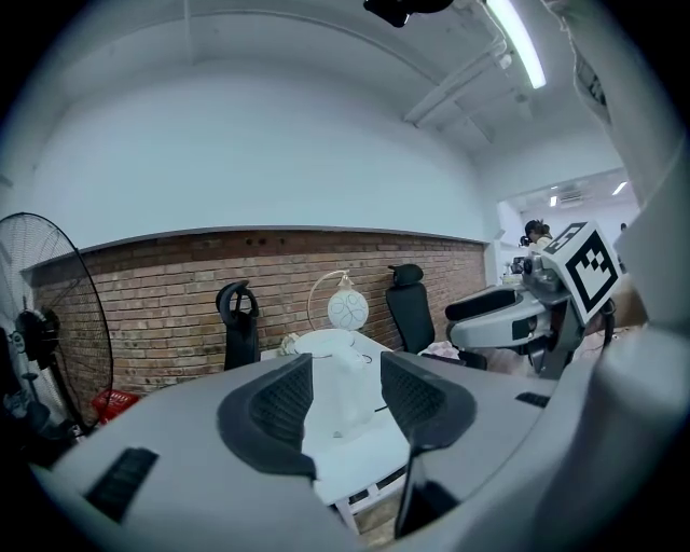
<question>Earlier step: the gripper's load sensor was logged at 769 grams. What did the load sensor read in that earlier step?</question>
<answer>769 grams</answer>
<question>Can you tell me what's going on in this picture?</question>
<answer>A gripper's dark jaws are open over a white table in a room with a brick and white wall, with office chairs, a fan and another device with a black-and-white marker nearby.</answer>
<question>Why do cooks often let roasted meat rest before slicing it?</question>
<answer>Resting helps the meat hold on to more of its juices when it's cut.</answer>
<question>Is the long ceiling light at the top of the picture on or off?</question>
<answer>It's on</answer>
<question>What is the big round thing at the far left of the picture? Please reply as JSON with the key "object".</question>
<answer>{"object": "fan"}</answer>
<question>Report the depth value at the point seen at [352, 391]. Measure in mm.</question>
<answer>Around 264 mm.</answer>
